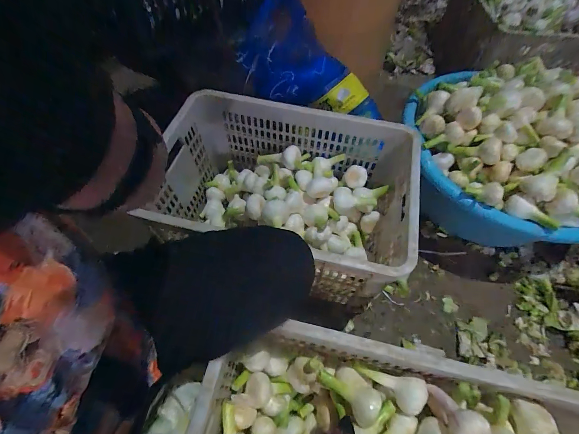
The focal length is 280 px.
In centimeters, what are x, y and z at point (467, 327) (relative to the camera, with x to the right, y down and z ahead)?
(42.1, 26.0, 66.6)

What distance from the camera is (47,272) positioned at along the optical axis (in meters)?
0.212

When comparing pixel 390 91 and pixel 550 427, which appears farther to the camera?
pixel 390 91

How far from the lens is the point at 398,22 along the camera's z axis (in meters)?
1.376

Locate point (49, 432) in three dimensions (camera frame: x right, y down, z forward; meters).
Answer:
(-0.171, 0.153, 0.203)

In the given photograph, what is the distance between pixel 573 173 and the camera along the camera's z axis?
1.896 feet

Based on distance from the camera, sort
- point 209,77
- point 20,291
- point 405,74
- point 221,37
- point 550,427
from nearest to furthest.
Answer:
point 20,291
point 550,427
point 221,37
point 209,77
point 405,74

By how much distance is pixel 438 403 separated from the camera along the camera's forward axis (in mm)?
414

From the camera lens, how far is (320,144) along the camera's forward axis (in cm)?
70.9

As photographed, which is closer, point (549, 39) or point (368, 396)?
point (368, 396)

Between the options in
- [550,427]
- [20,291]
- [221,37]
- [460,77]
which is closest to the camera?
[20,291]

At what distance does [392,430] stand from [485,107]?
2.311 ft

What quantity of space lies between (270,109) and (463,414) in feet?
2.119

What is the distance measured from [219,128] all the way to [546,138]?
29.64 inches

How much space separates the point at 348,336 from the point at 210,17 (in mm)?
665

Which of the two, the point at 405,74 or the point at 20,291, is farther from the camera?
the point at 405,74

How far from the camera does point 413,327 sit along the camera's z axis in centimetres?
68.6

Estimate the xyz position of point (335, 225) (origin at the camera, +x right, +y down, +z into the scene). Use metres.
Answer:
(0.106, 0.019, 0.648)

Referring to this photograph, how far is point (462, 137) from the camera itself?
0.634 metres

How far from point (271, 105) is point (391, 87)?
874 millimetres

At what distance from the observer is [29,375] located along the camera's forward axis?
0.631ft

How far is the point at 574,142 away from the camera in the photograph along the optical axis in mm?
587

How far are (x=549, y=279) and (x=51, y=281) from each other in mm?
967
